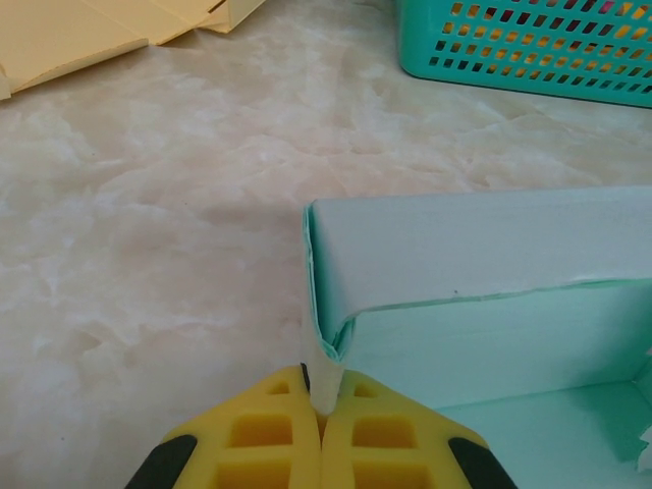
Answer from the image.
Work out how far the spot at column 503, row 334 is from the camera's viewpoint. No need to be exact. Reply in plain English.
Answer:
The distance from the camera to the spot at column 503, row 334 is 5 in.
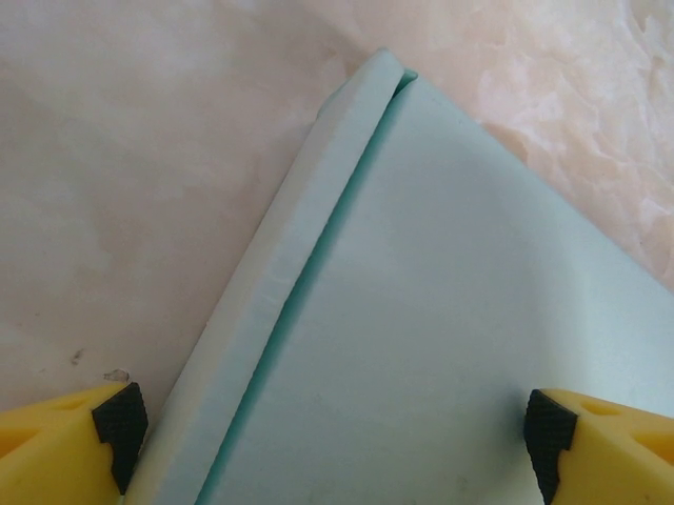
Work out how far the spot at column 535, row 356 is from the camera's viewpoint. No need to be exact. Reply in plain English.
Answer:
The distance from the camera to the spot at column 535, row 356 is 4 in.
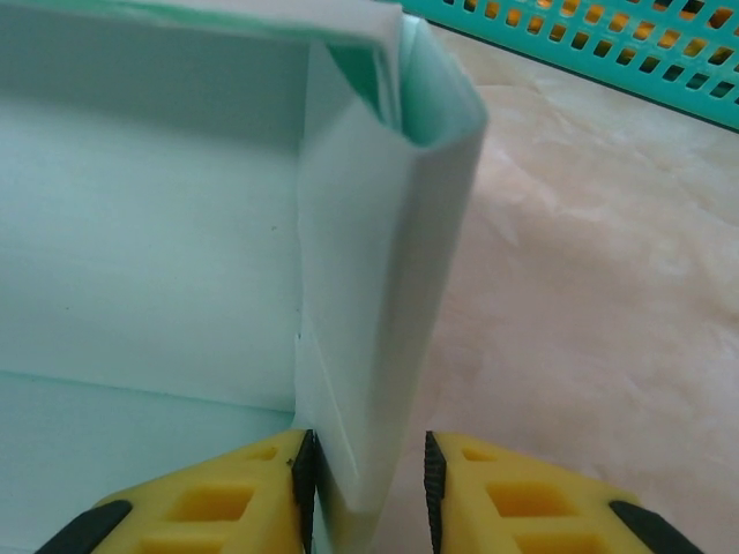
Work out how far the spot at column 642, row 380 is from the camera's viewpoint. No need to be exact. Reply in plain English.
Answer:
The distance from the camera to the spot at column 642, row 380 is 6 in.
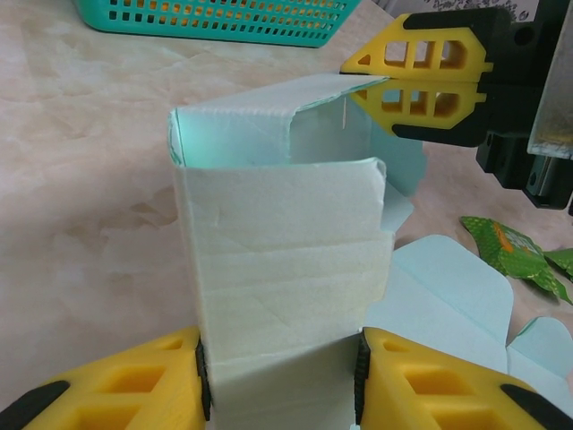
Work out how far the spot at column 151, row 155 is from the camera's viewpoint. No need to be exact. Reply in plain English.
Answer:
The distance from the camera to the spot at column 151, row 155 is 9 in.
